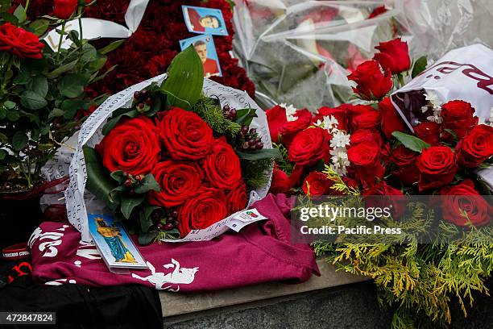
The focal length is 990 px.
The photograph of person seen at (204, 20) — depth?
Estimated at 58.9 inches.

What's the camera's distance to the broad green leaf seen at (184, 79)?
Approximately 44.4 inches.

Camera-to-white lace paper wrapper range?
Its depth is about 43.7 inches.

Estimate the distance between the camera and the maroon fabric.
42.2 inches, roughly.

